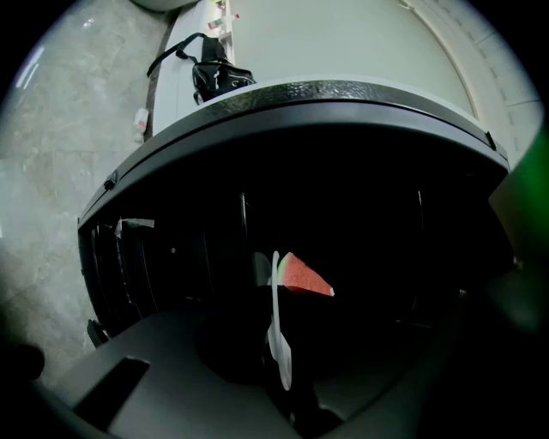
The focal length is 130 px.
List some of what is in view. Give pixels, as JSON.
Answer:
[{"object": "plate", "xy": [276, 318]}, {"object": "slice", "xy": [302, 277]}]

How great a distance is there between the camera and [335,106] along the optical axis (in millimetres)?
46

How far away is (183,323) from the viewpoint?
284 mm

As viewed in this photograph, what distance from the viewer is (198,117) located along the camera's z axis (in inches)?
2.19

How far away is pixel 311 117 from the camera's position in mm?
48

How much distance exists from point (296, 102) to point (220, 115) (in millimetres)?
38

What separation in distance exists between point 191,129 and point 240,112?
0.099 feet

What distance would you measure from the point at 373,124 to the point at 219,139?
75 millimetres

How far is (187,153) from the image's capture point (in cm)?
5.8

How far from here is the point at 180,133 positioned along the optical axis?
0.189ft

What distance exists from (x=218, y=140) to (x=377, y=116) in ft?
0.259

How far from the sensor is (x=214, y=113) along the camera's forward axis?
53 mm

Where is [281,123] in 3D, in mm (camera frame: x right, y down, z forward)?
(3, -43, 50)

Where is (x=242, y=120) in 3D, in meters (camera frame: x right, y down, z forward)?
(-0.015, -0.047, 0.051)

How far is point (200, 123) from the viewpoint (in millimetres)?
55
